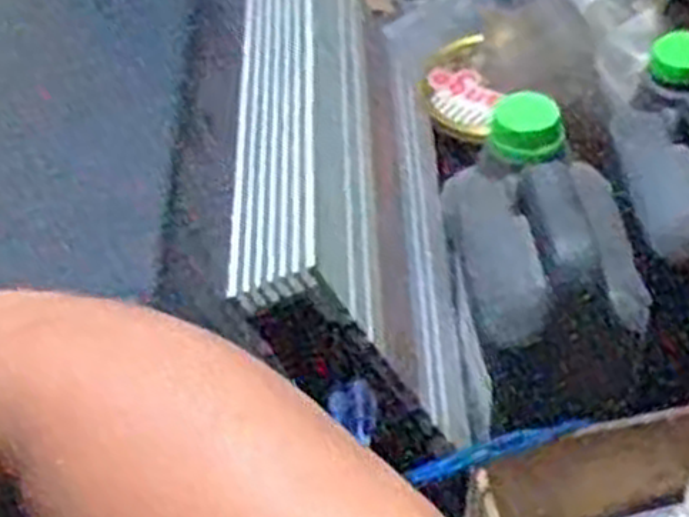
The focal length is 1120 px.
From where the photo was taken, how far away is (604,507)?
0.783 metres

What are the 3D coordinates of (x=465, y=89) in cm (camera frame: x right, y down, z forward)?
(11.8, -16.3, 107.6)

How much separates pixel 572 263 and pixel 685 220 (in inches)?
3.91

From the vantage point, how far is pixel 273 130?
722 millimetres

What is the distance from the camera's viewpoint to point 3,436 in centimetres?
31.9

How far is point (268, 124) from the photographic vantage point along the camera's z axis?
72.2cm

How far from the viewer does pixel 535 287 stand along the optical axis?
0.720 m

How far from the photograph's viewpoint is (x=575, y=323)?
2.400 feet

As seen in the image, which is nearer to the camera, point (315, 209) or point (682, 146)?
point (315, 209)

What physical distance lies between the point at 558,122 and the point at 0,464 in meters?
0.503

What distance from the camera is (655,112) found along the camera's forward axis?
0.818 meters

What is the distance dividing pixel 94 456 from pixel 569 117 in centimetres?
49.5

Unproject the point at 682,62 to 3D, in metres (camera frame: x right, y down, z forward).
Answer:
(0.245, -0.142, 0.795)

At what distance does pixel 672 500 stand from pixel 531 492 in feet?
0.368

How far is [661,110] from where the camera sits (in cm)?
81.3

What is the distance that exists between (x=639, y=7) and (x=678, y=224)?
263 mm

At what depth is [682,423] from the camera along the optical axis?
746 mm

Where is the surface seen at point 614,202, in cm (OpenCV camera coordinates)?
(19.2, -4.0, 78.3)

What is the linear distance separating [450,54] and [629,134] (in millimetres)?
303
